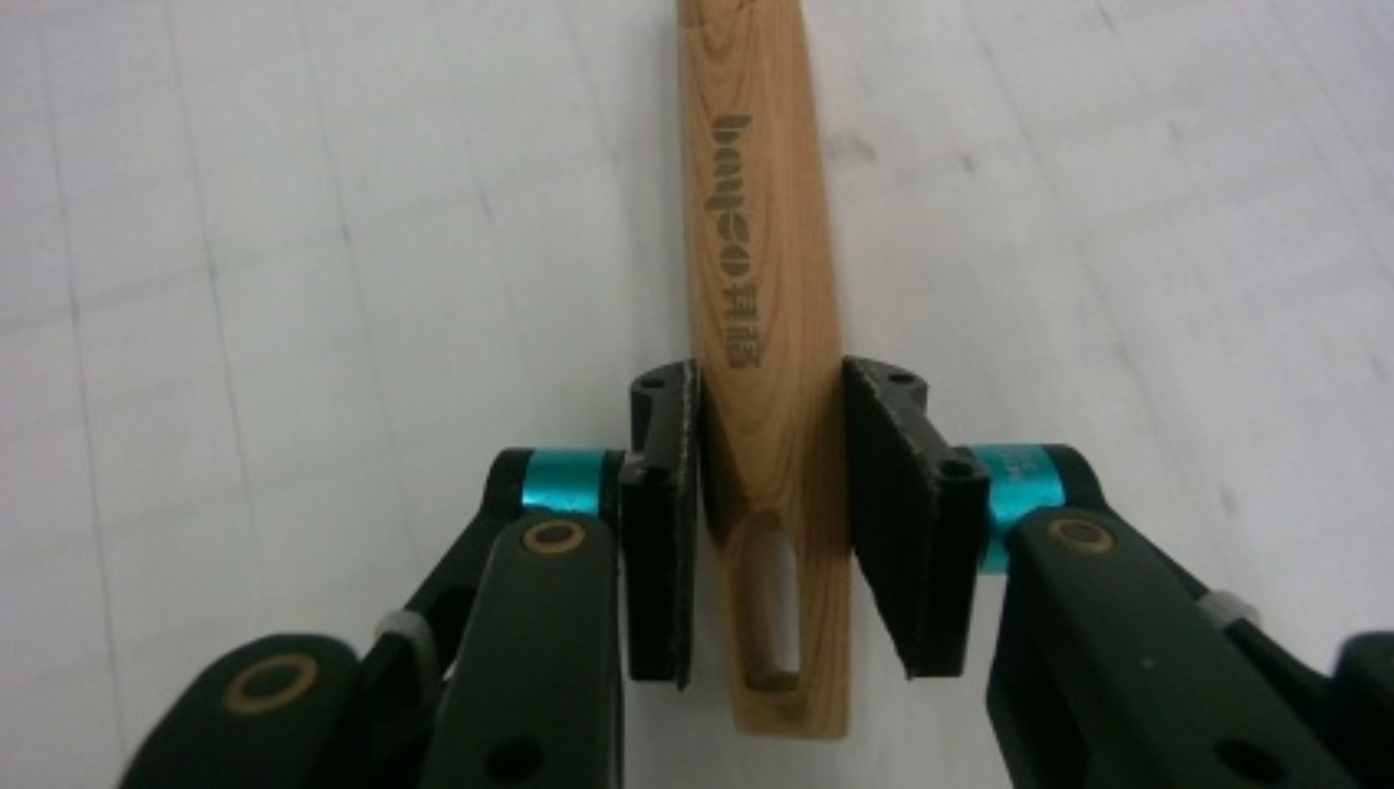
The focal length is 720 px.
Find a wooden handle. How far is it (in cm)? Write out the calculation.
Pixel: (767, 343)
Edges: (700, 372), (838, 365)
Size in pixels = sqrt((838 - 700)^2 + (372 - 365)^2) = 138 px
Actual size ≈ 1.8 cm
Depth = focal length * actual size / size in pixels = 720 * 1.8 / 138 = 9.4 cm
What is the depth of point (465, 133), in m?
0.127
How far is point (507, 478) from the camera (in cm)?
8.1
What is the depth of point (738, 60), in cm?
10.0
